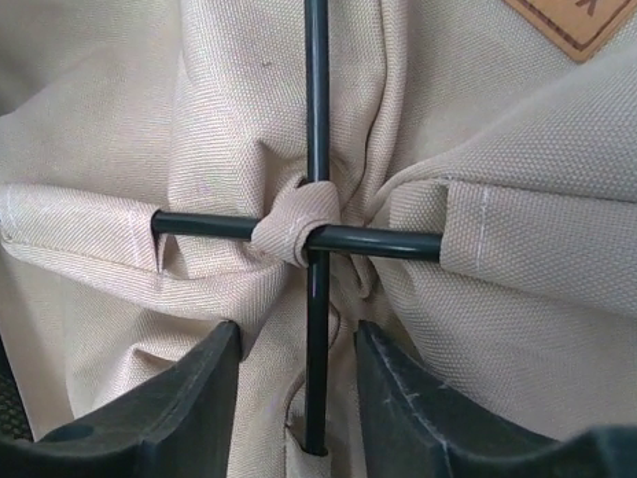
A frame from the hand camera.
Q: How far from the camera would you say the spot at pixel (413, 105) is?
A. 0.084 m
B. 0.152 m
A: B. 0.152 m
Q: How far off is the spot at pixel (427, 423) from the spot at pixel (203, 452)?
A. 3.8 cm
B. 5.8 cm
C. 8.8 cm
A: A. 3.8 cm
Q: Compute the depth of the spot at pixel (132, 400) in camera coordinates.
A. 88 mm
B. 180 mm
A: A. 88 mm
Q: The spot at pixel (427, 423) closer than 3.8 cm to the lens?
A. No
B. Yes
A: A. No
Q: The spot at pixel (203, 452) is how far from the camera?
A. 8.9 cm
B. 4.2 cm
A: A. 8.9 cm
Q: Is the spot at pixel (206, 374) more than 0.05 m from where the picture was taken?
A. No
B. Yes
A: B. Yes
